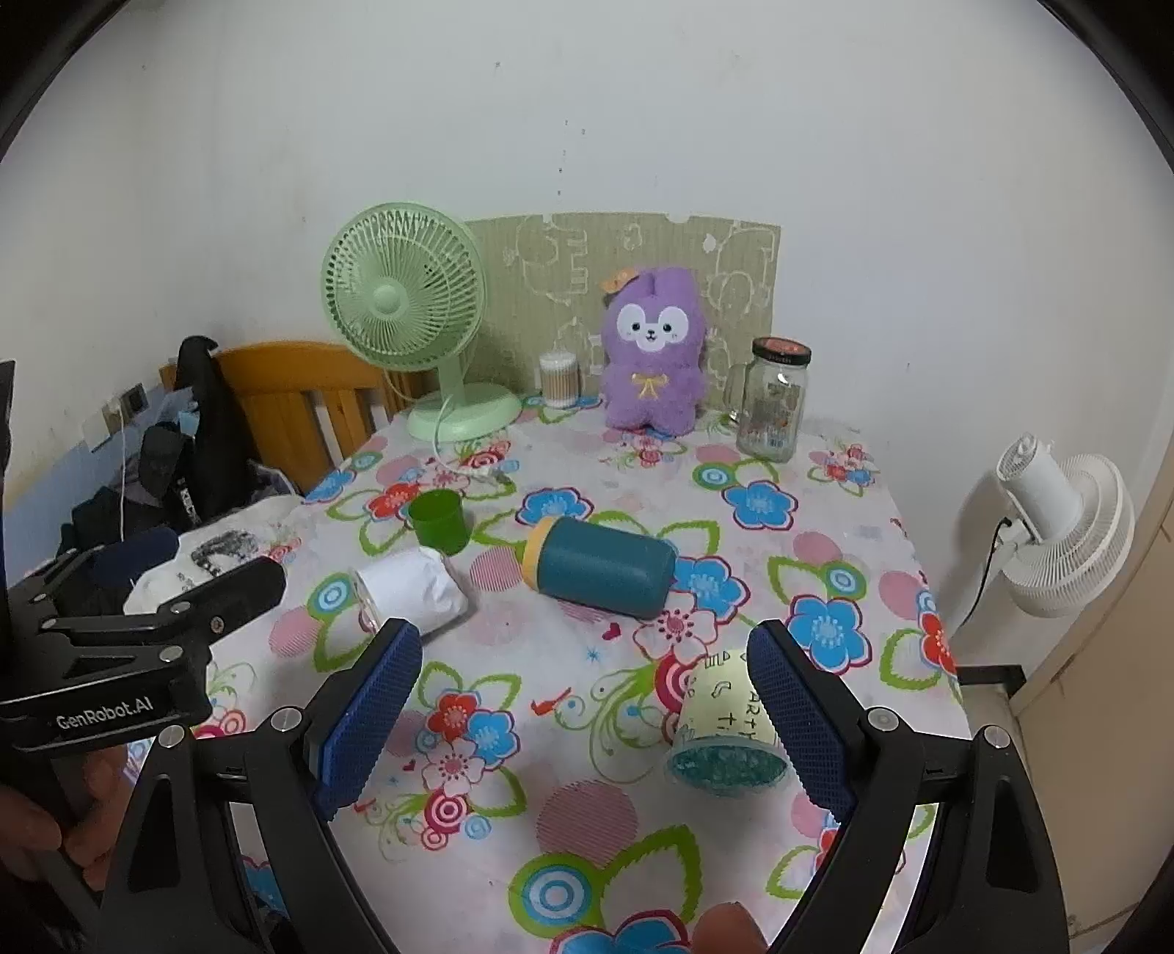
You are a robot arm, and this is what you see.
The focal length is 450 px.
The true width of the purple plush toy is 0.123 m.
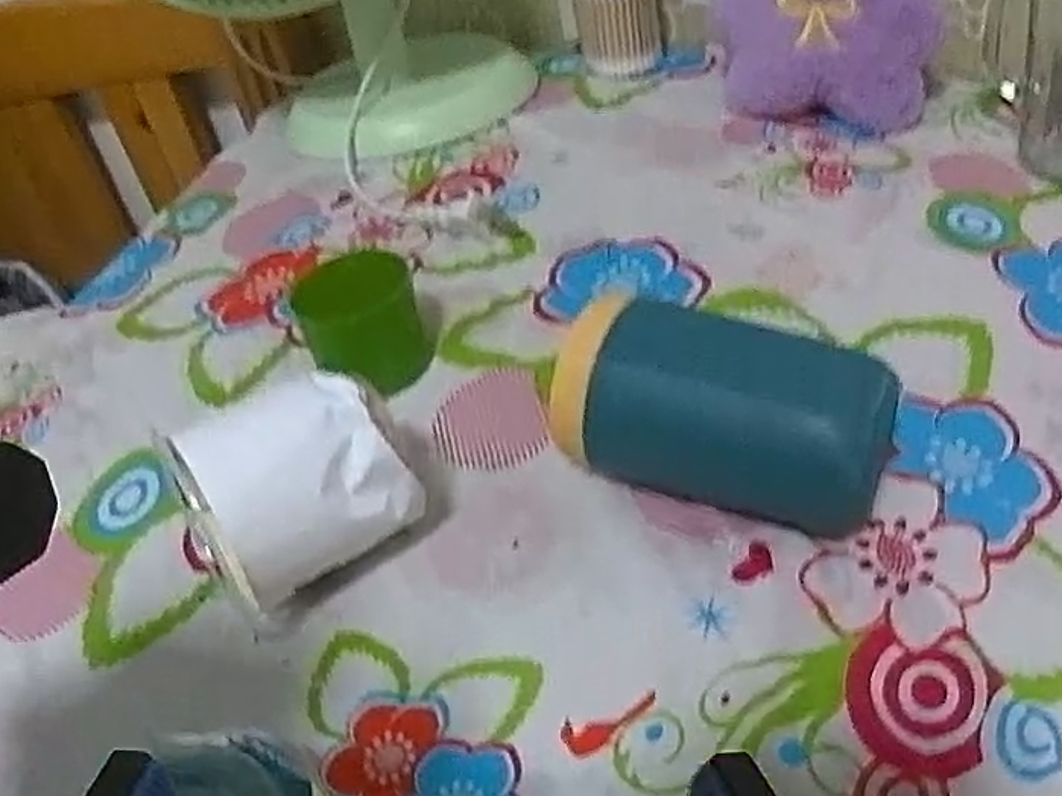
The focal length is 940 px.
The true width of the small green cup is 0.048 m.
